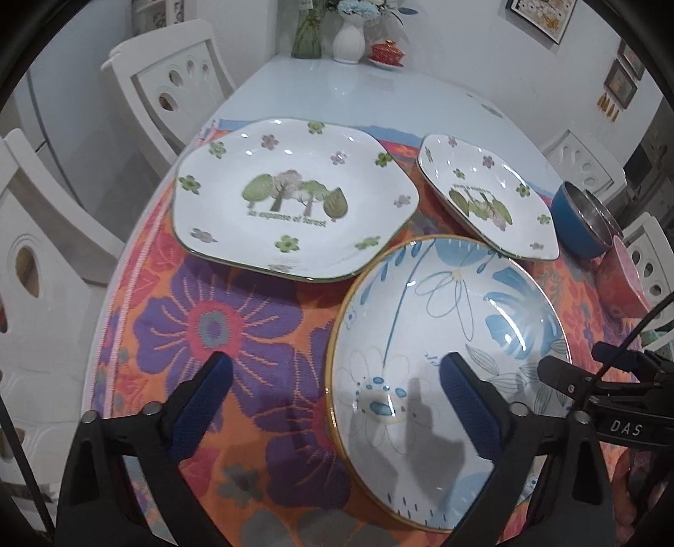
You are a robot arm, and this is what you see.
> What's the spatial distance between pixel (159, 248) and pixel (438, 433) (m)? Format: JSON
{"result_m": 0.23}
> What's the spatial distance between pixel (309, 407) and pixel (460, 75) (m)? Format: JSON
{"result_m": 1.03}
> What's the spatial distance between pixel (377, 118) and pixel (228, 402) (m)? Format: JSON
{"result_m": 0.40}
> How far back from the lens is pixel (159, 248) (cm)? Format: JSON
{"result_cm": 16}
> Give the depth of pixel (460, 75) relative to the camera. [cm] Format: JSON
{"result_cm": 61}
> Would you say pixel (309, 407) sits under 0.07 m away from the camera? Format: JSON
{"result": false}
